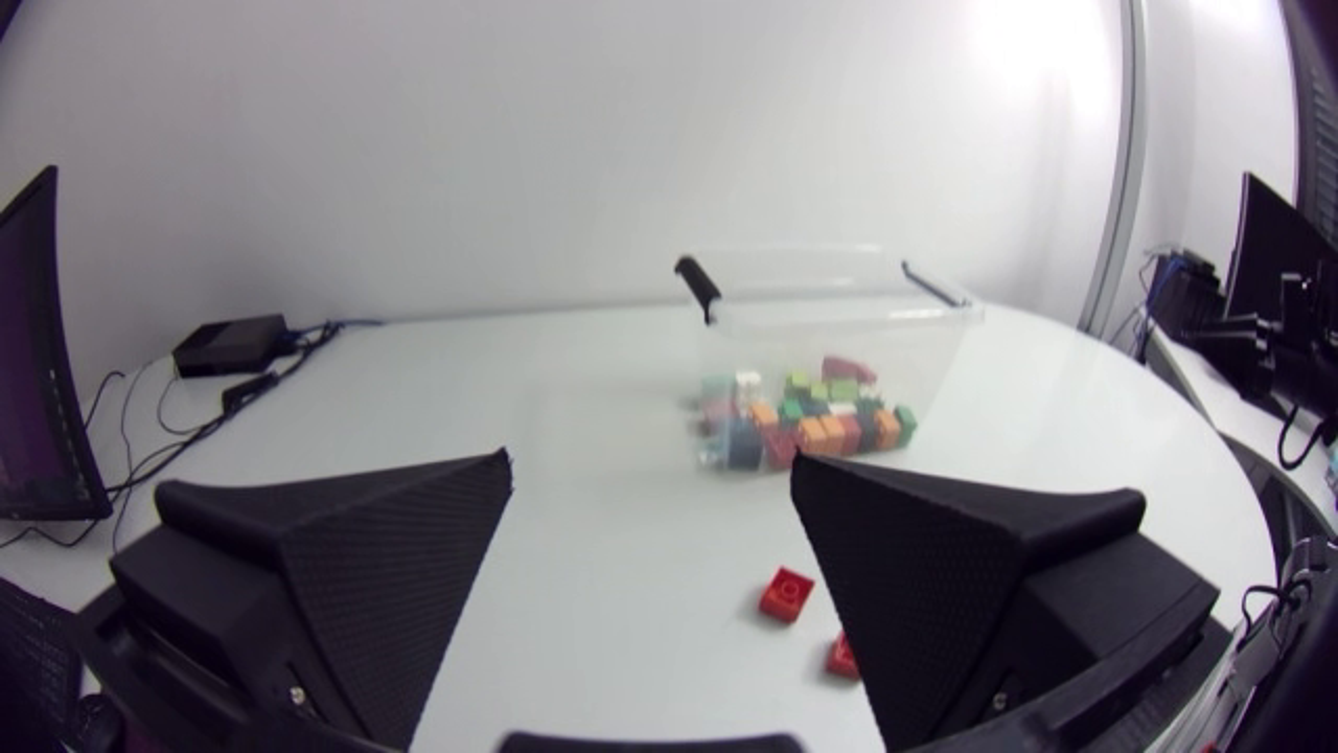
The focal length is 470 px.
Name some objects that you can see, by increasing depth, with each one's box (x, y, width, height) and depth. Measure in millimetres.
1. red toy block: [826, 632, 33, 48], 245 mm
2. red toy block: [759, 567, 54, 56], 299 mm
3. clear plastic bin: [675, 247, 308, 226], 366 mm
4. red toy block: [822, 356, 54, 29], 384 mm
5. green toy block: [784, 370, 27, 27], 387 mm
6. green toy block: [828, 379, 31, 23], 402 mm
7. red toy block: [763, 431, 36, 40], 429 mm

